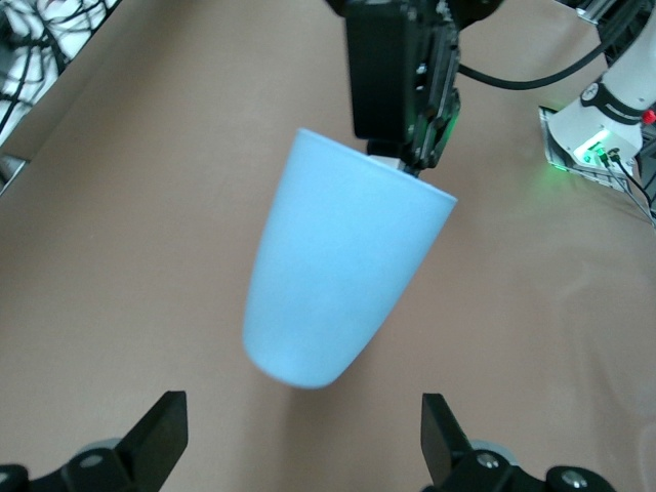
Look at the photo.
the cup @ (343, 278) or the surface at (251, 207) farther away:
the surface at (251, 207)
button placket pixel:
no button placket in view
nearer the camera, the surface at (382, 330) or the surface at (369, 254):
the surface at (369, 254)
